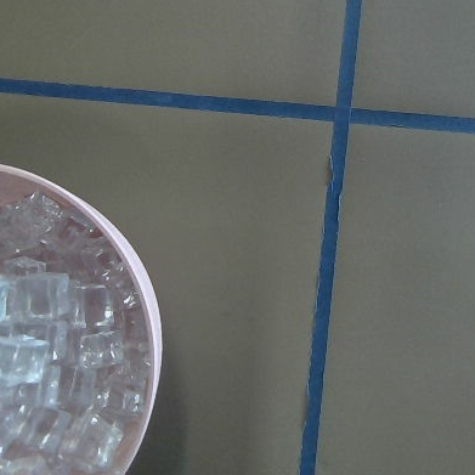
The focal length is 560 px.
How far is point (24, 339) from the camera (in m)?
0.323
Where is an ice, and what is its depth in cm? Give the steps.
Location: (16, 358)
Endpoints: (10, 384), (21, 336)
Apparent size = sqrt((21 - 10)**2 + (384 - 336)**2) = 49 px
True size ~ 2.8 cm
Depth = focal length * true size / apparent size = 560 * 2.8 / 49 = 32.0 cm
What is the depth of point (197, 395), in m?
0.372
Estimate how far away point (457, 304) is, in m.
0.363
